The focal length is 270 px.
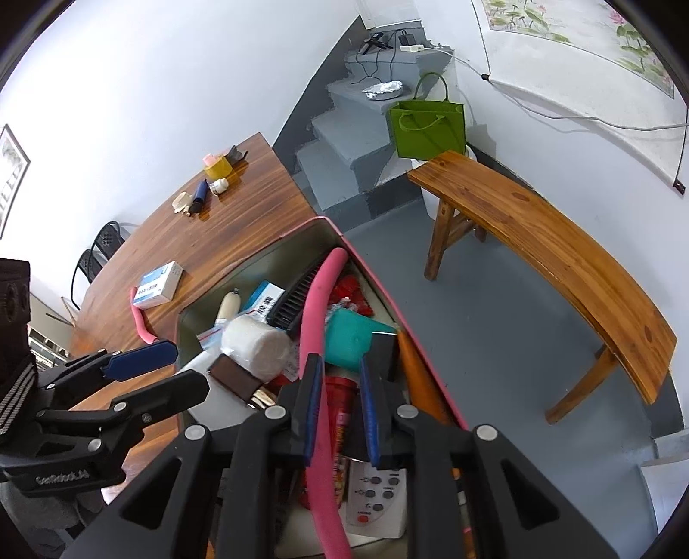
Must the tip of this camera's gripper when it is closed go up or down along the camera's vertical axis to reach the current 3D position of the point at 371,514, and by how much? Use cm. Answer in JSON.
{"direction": "down", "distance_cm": 9.8}

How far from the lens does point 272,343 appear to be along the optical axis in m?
0.17

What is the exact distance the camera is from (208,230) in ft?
1.39

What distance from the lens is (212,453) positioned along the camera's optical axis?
6.3cm

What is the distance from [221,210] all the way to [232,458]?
480 millimetres

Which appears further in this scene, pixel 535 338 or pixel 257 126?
pixel 257 126

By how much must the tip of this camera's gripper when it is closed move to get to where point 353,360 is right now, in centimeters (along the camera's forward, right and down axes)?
(4.3, 0.8, 0.6)

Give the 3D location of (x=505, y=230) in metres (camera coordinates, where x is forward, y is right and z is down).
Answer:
(0.555, 0.413, -0.163)

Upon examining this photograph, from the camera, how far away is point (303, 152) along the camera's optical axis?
1.71 meters

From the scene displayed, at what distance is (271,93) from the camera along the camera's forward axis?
54.73 inches

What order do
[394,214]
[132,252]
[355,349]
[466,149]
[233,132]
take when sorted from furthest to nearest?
[233,132] > [394,214] > [466,149] > [132,252] > [355,349]

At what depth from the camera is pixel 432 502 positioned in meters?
0.04

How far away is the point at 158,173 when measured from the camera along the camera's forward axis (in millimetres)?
1496

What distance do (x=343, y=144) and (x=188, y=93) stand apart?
46.69 inches

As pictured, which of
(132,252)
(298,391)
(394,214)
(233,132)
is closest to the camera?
(298,391)

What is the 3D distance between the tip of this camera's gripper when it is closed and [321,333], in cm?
4.0

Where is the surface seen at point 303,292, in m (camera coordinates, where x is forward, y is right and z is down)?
(0.206, -0.028, -0.003)

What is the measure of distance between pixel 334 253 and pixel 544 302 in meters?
1.02

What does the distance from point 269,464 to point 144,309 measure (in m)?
0.46

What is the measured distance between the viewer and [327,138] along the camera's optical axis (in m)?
1.33

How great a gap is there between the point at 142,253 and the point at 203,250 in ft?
1.07

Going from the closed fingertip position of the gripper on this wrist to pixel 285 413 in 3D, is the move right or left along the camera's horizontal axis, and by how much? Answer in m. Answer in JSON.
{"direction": "left", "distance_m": 0.018}

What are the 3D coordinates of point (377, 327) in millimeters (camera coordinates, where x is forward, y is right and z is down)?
(180, 25, 22)

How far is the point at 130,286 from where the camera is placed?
47.5 cm

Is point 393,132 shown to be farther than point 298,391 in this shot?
Yes

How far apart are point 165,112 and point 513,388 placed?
2440 mm

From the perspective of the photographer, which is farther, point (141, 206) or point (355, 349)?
point (141, 206)
